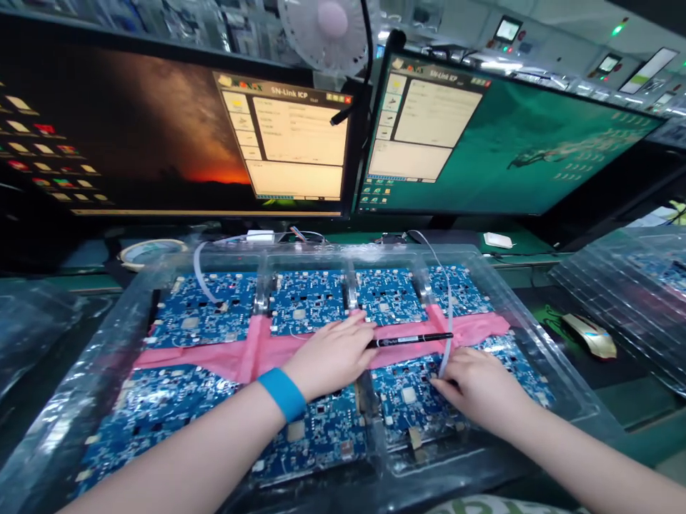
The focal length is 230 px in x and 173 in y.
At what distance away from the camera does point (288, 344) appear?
0.323 m

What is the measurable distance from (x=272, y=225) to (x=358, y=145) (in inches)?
12.31

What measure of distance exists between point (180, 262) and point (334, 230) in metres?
0.314

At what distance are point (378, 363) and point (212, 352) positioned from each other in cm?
21.1

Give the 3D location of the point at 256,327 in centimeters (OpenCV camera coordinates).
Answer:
(-11.2, 12.4, 33.0)

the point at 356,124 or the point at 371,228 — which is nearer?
the point at 356,124

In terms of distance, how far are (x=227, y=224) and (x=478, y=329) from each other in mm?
547

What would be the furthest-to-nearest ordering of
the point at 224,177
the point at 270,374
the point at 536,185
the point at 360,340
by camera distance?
1. the point at 536,185
2. the point at 224,177
3. the point at 360,340
4. the point at 270,374

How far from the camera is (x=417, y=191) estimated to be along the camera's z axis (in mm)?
447

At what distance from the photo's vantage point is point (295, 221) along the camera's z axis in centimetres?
58.7

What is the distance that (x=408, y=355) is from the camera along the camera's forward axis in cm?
29.9

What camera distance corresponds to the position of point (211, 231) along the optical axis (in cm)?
56.6

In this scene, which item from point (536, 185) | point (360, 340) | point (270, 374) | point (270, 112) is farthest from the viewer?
point (536, 185)

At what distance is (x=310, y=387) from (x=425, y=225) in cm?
55.8

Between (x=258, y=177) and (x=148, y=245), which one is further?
(x=148, y=245)

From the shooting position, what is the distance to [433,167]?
39.3cm

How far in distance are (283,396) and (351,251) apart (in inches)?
11.09

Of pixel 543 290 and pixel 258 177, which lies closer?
pixel 258 177

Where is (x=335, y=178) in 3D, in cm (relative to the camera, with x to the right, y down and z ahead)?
(-1.0, -18.3, 40.9)

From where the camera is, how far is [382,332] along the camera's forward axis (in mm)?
334

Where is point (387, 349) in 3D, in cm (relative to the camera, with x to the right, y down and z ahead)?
(6.3, 16.9, 30.6)

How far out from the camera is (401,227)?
0.612 metres

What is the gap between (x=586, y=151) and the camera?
364 millimetres
